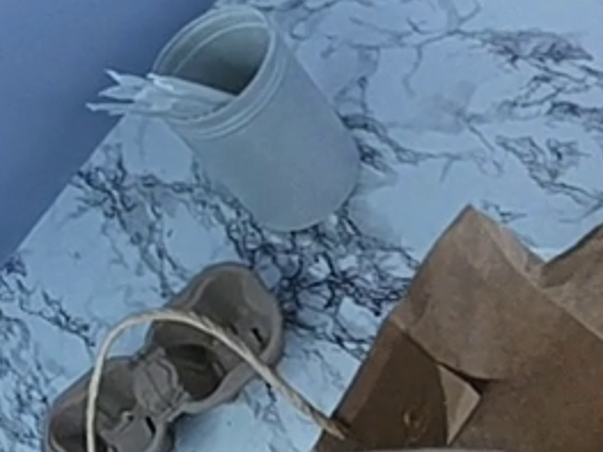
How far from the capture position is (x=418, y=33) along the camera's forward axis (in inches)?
27.07

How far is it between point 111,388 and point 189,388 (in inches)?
2.94

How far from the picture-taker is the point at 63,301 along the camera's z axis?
0.719 metres

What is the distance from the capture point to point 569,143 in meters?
0.562

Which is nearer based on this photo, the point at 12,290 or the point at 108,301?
the point at 108,301

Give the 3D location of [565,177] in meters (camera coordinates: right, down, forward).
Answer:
(0.191, -0.031, 0.552)

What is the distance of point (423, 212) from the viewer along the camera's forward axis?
594 millimetres

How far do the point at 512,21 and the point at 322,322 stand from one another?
296mm

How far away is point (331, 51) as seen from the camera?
728mm

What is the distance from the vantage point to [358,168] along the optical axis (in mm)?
638

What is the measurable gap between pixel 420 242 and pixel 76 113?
0.439 metres

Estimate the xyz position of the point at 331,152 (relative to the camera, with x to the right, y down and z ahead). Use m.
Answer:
(0.023, -0.056, 0.604)

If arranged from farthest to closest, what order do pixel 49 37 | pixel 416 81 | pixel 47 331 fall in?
1. pixel 49 37
2. pixel 47 331
3. pixel 416 81

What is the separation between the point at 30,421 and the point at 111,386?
0.403ft

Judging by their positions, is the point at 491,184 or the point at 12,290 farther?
the point at 12,290

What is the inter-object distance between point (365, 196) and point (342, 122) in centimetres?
6.1

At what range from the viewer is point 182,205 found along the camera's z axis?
2.345 ft

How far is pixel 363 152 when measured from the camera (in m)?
0.648

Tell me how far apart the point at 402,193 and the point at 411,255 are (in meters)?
0.057

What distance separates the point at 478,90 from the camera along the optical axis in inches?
24.64

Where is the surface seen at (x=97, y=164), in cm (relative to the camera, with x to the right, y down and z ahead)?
(-21.2, -6.3, 80.1)

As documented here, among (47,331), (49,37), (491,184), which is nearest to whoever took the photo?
(491,184)
